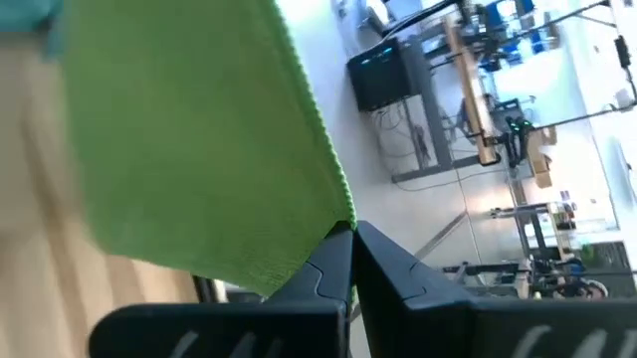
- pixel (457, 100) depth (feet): 10.9
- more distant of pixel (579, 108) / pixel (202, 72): pixel (579, 108)
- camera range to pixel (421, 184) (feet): 12.4
